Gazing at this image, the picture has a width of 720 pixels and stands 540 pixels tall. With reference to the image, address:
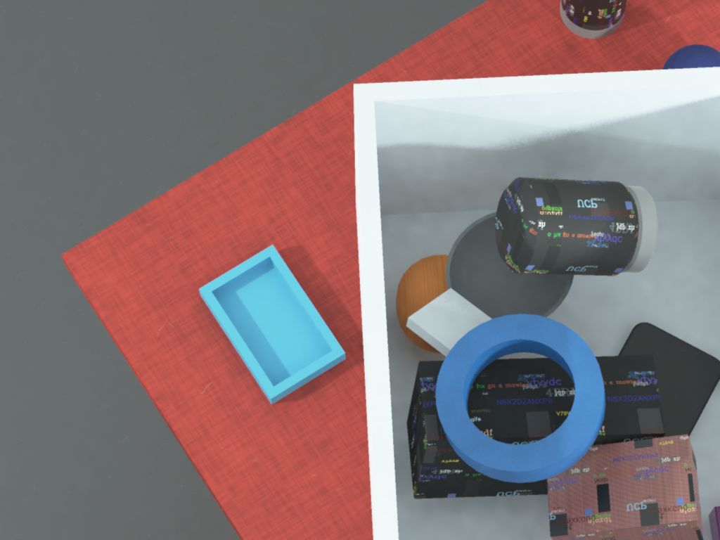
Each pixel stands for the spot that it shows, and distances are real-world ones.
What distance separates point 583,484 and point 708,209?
29.1 centimetres

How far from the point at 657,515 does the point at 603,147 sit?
27.6 centimetres

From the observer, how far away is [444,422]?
139.7cm

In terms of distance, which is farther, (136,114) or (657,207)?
(136,114)

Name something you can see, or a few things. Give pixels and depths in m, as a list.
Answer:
- tray (272,324): 1.576 m
- jar (575,227): 1.421 m

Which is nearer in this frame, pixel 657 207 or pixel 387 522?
pixel 387 522

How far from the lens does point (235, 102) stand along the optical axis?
236.5 centimetres

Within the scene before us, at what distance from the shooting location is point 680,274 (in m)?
1.588

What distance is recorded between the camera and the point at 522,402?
1436 millimetres

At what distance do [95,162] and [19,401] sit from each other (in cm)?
28.9

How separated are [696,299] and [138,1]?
103.1 centimetres

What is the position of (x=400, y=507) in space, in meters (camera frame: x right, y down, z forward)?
(0.030, 0.176, 1.529)

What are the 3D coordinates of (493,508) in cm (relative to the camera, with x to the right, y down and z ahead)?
(9.9, 17.7, 152.8)

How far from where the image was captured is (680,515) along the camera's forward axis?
139.2 centimetres

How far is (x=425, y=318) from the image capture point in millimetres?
1463

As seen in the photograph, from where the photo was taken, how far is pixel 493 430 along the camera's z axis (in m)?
1.423

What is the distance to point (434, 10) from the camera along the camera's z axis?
7.883ft

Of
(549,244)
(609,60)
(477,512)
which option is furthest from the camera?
(609,60)
